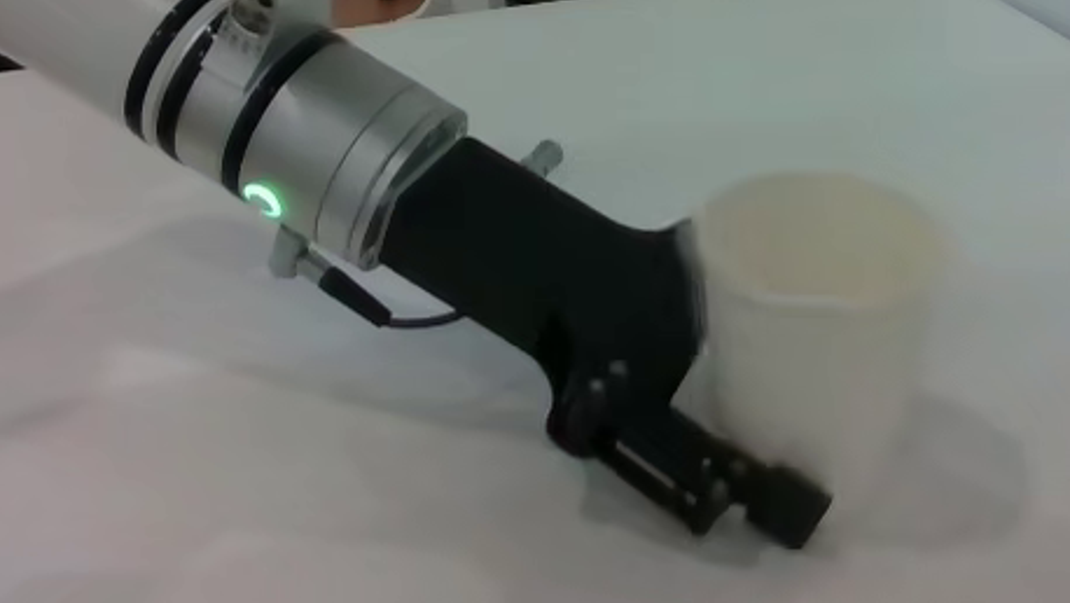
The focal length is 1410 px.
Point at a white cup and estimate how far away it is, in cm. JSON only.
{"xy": [818, 262], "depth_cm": 40.0}
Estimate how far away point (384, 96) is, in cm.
39.9
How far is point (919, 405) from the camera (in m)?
0.45
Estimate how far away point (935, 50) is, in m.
0.74
